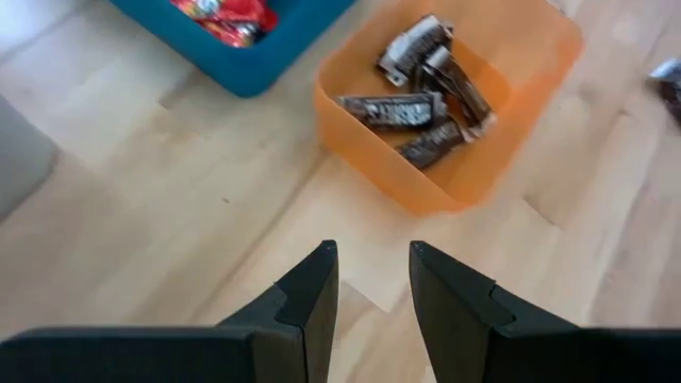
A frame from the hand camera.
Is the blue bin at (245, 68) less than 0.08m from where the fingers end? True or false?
False
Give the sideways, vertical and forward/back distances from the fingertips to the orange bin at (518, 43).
Right by 0.137m; up by 0.077m; forward by 0.219m
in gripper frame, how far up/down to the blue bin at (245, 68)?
Up by 0.056m
